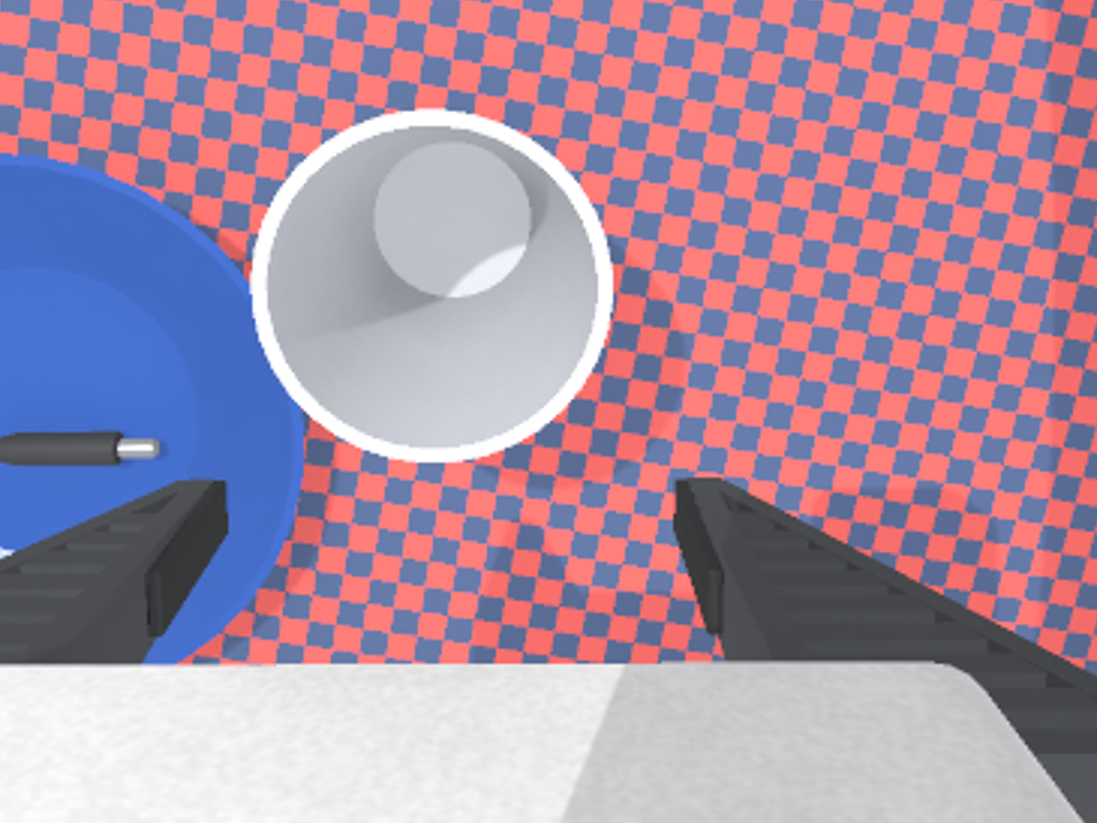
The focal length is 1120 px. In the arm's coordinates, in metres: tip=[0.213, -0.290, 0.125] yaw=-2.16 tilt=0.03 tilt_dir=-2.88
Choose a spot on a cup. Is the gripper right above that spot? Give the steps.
Cup: pixel (431, 286)
Spot straight below the gripper: (475, 275)
Gap right in the image ≈ -0.013 m
Gap up in the image ≈ -0.003 m
Image right, in the arm's axes = (cos(yaw), sin(yaw)) = (cos(-2.16), sin(-2.16)) = (-0.556, -0.831)
Image up, in the arm's axes = (-sin(yaw), cos(yaw)) = (0.831, -0.556)
Move = gap right · image right + gap up · image up = -0.013 · (-0.556, -0.831) + (-0.003) · (0.831, -0.556) = (0.005, 0.012) m
Target = tip + move = (0.213, -0.290) + (0.005, 0.012) = (0.218, -0.278) m
Distance to move = √(0.005² + 0.012²) = 0.013 m
Lined up (within 0.02 m)? 0.013 < 0.02, so yes
